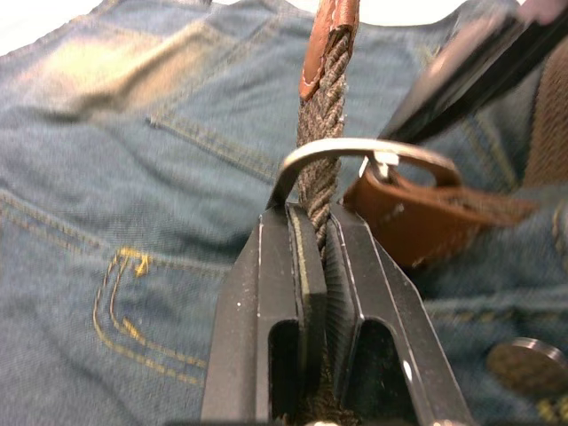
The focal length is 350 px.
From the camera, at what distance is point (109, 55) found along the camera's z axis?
0.986 feet

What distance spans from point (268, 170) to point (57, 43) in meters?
0.299

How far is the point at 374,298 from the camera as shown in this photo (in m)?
0.061

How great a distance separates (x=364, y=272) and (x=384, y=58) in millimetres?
231

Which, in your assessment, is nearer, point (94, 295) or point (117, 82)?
point (94, 295)

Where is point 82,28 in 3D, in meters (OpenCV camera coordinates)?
(-0.203, -0.186, 0.352)

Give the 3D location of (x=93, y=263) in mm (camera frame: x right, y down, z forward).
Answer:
(-86, 23, 158)

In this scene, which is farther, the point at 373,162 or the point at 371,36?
the point at 371,36

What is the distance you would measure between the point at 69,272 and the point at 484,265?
0.538 ft

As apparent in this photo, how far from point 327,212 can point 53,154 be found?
0.199 meters

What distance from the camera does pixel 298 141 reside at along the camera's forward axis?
4.31 inches

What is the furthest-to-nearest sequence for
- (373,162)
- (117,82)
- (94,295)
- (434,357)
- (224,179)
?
(117,82) > (224,179) > (94,295) > (373,162) > (434,357)

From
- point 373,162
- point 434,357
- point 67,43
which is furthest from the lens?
point 67,43

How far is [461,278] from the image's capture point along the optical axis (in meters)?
0.102

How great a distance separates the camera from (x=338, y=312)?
0.211ft

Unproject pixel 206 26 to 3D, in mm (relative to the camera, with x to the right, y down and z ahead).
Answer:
(-68, -164, 306)

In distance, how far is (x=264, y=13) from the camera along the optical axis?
12.20 inches

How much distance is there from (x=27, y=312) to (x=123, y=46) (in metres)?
0.252

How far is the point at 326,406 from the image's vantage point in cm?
6.9

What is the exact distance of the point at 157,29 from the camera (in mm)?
321

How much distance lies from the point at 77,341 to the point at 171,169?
9.6cm

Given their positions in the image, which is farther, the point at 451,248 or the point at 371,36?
the point at 371,36

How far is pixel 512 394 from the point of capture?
0.288 ft
